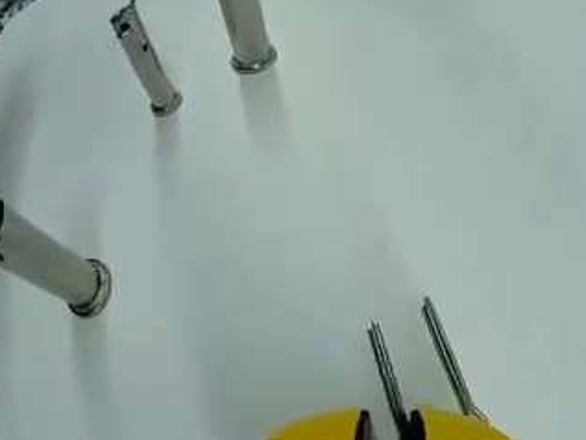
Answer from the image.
distance from camera to the cotter pins at (381, 368)?
The camera is 12.4 centimetres from the cotter pins at (381, 368).

What's the camera depth reading for the point at (427, 130)?
It's roughly 16.7 centimetres from the lens.

Let me know whether the point at (121, 172) is farther from the camera than 41 centimetres.
No

is the point at (372, 165) nearer to camera compared to the point at (82, 141)
Yes

Depth ordering question: the point at (126, 228) in front of the point at (341, 330) relative to the camera?
No

Is the point at (183, 89) more distant from the camera than 50 centimetres?
No

How far does the point at (183, 89) sit from the cotter pins at (381, 368)?
It comes to 17.4 centimetres.

